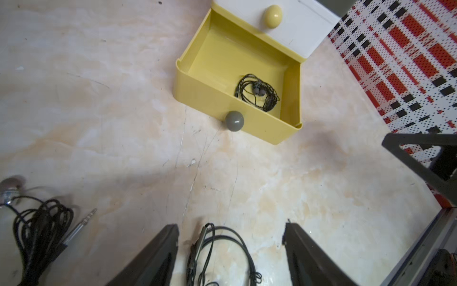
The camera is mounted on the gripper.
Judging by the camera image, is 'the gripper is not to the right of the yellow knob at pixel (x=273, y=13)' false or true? true
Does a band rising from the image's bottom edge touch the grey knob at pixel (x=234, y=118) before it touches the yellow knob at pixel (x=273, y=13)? yes
